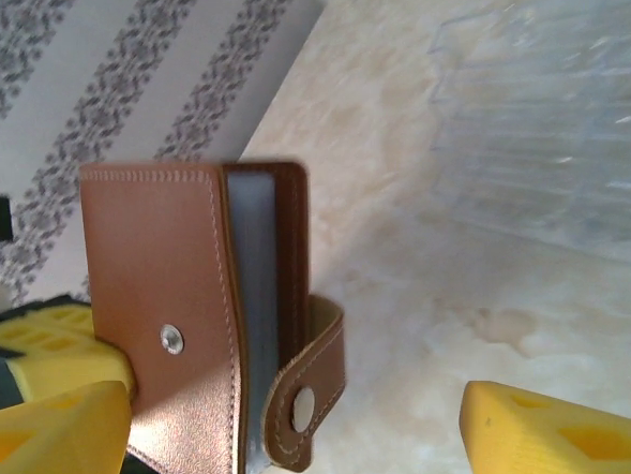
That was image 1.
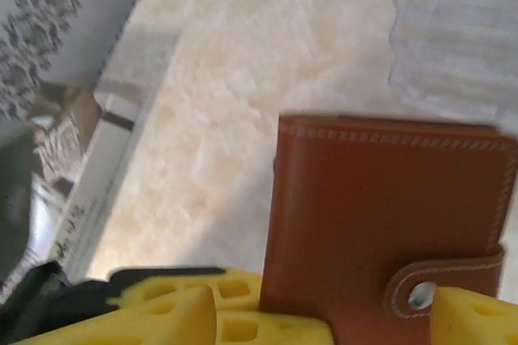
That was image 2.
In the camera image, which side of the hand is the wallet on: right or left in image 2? Right
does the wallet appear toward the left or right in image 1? Left
